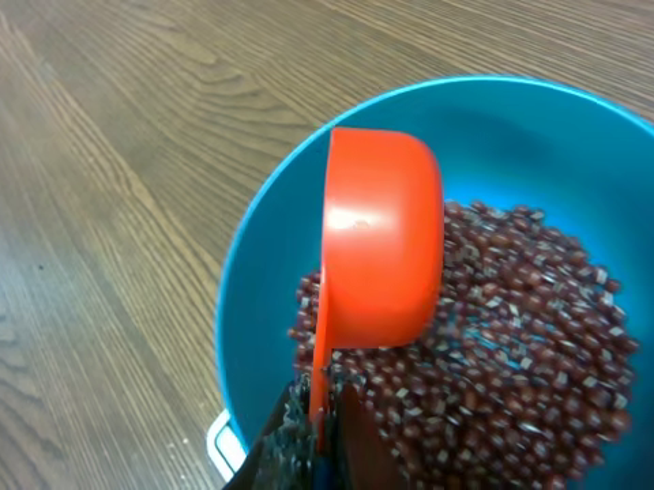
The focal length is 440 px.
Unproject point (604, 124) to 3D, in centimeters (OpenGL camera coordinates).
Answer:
(9.2, 4.0, -14.4)

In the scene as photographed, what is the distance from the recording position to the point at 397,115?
0.181 meters

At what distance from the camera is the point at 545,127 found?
16.4 cm

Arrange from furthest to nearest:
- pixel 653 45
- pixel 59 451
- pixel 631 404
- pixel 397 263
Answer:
pixel 59 451 → pixel 653 45 → pixel 631 404 → pixel 397 263

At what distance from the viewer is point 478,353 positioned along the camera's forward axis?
0.178m

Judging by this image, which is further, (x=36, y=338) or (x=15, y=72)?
(x=15, y=72)

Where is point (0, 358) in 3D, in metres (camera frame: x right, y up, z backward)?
(-0.263, -0.092, -0.357)

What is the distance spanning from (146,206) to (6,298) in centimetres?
15.4

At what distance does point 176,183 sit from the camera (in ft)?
1.157

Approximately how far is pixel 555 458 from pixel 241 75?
1.123 feet

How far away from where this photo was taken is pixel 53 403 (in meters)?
0.319

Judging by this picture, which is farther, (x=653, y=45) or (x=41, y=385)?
(x=41, y=385)

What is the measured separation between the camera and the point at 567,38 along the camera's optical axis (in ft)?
0.891

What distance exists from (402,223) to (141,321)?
0.267 metres

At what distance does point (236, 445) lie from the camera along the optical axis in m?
0.239

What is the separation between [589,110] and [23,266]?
43.2cm

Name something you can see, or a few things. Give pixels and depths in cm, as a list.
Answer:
- orange scoop (376,245): 10.1 cm

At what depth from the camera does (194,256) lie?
1.045 ft
